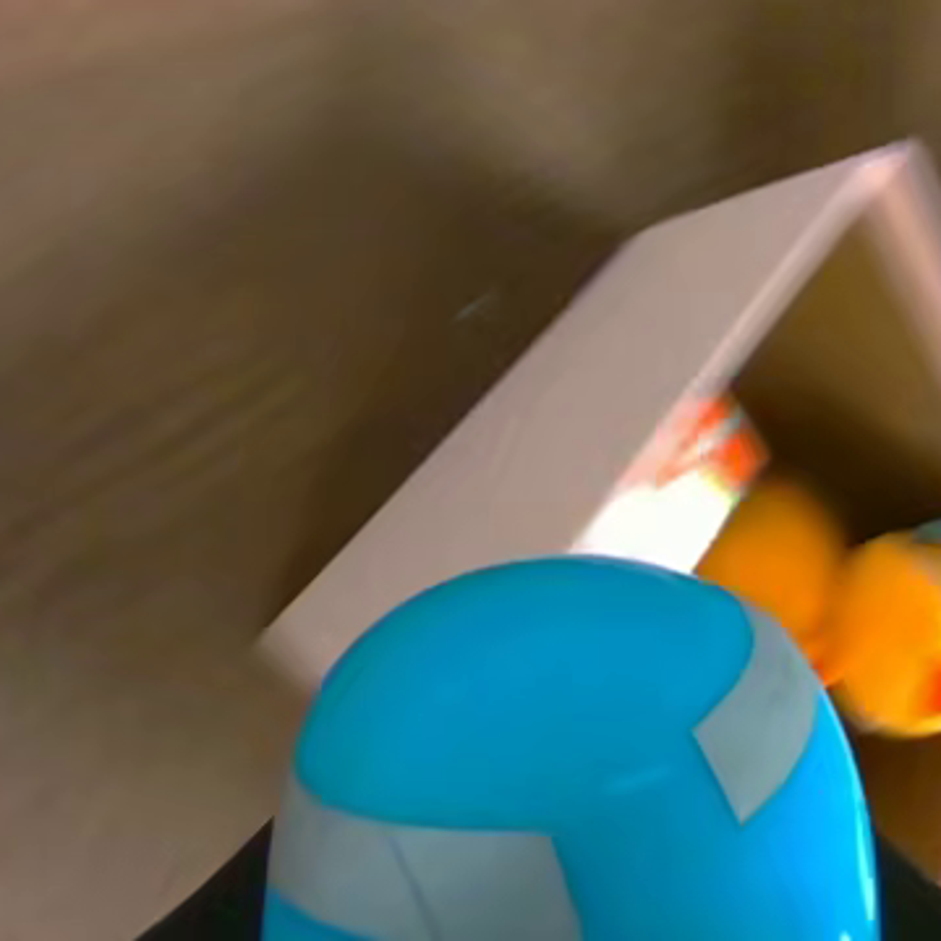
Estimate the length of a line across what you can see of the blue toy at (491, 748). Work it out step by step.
Physical size ≈ 4.6 cm
Opposite edges: (296, 748), (848, 748)
Apparent size = 848 − 296 = 552 px
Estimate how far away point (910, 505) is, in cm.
31.5
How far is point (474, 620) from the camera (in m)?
0.07
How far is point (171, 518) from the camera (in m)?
0.22
